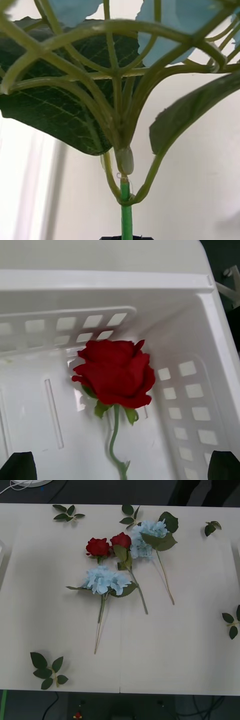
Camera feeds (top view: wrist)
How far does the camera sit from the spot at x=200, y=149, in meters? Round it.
0.37 m.
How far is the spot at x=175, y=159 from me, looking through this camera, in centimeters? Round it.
37 cm.
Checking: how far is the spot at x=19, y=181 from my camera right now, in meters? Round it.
0.32 m.
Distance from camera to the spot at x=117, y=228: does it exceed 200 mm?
Yes.
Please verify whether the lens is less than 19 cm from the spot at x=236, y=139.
No.
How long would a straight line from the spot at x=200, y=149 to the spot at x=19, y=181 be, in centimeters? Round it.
25 cm.
